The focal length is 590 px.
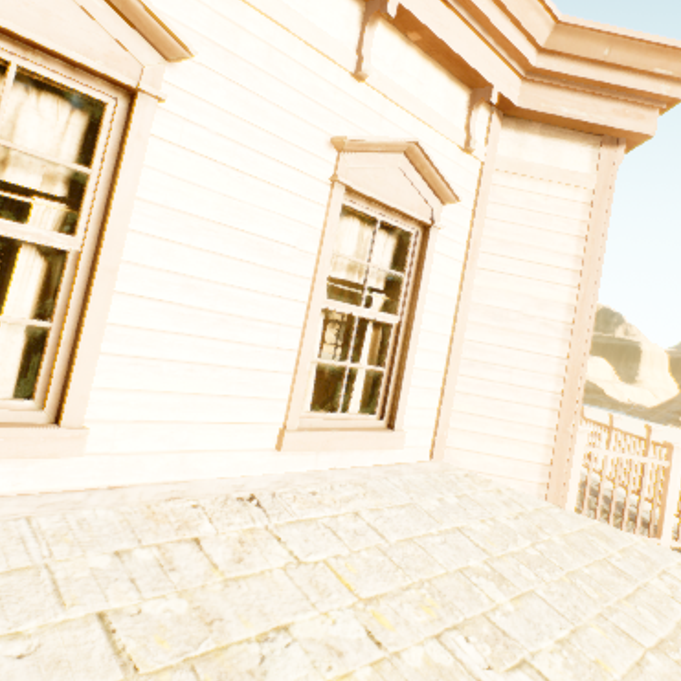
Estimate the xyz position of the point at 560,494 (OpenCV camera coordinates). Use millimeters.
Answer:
(1979, 1354, 5283)

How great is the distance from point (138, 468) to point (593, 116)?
15.3 feet

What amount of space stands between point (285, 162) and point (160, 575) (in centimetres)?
235

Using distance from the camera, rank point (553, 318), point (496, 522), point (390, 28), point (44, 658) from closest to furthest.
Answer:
point (44, 658) < point (390, 28) < point (496, 522) < point (553, 318)

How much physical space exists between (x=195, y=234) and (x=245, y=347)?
0.76 metres

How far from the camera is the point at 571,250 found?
207 inches

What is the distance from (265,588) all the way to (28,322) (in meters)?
1.66

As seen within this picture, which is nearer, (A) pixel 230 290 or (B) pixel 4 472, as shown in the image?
(B) pixel 4 472

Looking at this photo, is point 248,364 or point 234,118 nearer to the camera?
point 234,118

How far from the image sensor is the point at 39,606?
233cm

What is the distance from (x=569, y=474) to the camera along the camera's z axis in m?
5.27

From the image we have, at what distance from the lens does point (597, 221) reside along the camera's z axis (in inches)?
206

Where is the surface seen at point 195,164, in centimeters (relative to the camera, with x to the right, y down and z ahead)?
(-79, -98, 320)

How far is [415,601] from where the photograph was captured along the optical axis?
10.4 ft

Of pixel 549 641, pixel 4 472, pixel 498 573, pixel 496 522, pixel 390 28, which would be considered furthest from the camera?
pixel 496 522

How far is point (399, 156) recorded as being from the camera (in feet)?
14.1

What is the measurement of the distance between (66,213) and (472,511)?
3.40 meters

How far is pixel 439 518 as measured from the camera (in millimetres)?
4186

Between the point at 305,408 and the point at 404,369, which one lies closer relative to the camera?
the point at 305,408

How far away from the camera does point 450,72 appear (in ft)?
15.2

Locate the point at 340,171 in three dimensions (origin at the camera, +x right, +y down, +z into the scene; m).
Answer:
(0.01, -1.16, 3.91)

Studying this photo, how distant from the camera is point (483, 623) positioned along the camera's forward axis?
3.21 m

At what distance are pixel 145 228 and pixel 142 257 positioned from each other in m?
0.15
